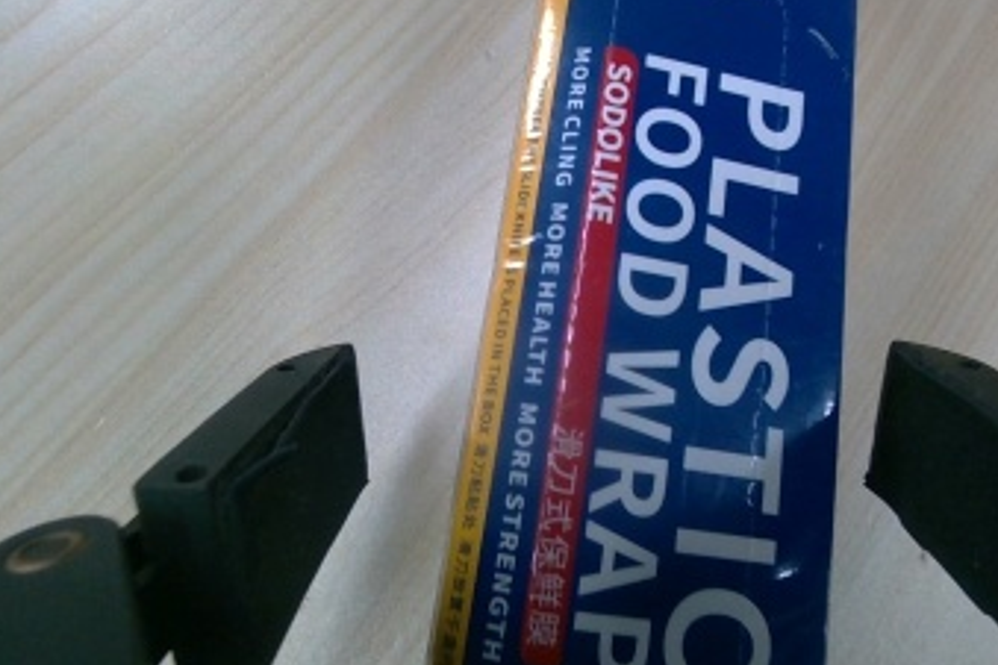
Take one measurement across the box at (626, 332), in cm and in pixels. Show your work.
True size ≈ 5.0 cm
Endpoints: (484, 325), (840, 344)
Size in the image = √((840 - 484)² + (344 - 325)²) = 357 px
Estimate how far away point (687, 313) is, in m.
0.087
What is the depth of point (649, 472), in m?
0.082
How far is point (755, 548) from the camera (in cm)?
8.2
